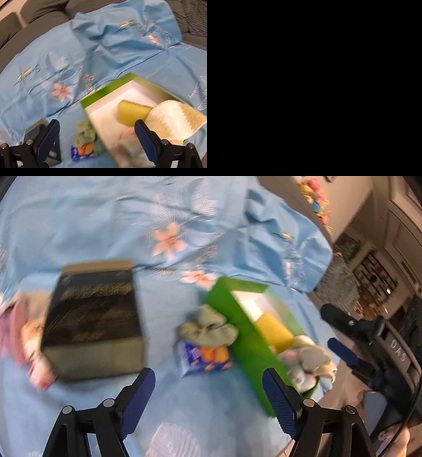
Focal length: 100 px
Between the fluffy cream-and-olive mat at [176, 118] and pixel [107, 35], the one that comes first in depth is the fluffy cream-and-olive mat at [176, 118].
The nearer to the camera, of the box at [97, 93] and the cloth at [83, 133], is the cloth.
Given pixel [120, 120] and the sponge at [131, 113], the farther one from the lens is pixel [120, 120].
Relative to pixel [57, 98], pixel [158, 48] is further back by 4 inches.
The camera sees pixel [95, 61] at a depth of 18 inches.
